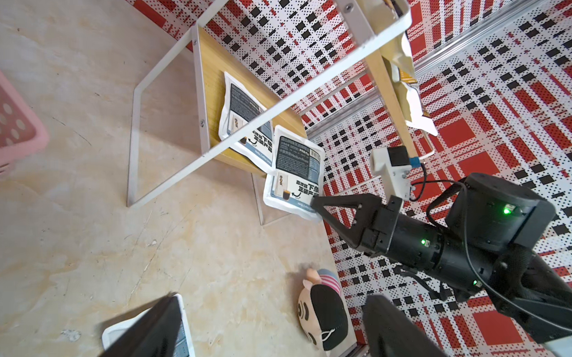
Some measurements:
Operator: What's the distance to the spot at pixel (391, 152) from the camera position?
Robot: approx. 337 millimetres
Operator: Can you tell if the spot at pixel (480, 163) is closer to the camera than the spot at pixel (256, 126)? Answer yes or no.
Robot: no
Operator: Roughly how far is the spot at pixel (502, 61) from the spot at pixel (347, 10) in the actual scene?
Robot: approx. 840 millimetres
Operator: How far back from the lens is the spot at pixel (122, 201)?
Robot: approx. 298 millimetres
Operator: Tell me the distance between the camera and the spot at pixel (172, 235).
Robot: approx. 341 millimetres
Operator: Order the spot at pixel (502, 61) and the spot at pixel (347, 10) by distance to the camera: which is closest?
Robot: the spot at pixel (347, 10)
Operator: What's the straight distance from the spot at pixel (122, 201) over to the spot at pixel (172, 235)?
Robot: approx. 83 millimetres
